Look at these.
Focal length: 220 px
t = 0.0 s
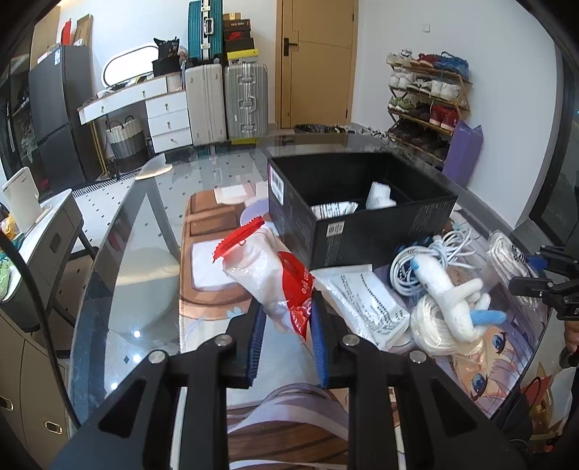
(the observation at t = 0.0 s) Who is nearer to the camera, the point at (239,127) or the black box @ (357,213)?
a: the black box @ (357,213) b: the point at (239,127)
a
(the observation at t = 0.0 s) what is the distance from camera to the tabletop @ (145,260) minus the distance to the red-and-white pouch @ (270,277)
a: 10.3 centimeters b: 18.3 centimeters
a
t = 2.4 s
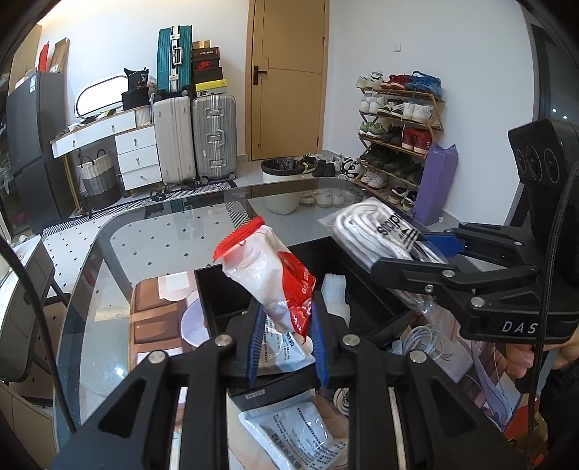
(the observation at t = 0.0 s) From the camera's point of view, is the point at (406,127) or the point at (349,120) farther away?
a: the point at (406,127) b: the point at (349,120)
b
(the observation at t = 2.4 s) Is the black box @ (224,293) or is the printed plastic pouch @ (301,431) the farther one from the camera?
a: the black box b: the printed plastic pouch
a
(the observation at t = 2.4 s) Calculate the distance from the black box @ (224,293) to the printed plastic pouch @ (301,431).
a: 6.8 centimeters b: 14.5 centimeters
b
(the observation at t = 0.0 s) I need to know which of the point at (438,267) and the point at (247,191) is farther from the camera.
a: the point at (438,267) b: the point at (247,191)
b
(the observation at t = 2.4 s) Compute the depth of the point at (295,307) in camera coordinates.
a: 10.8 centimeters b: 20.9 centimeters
a
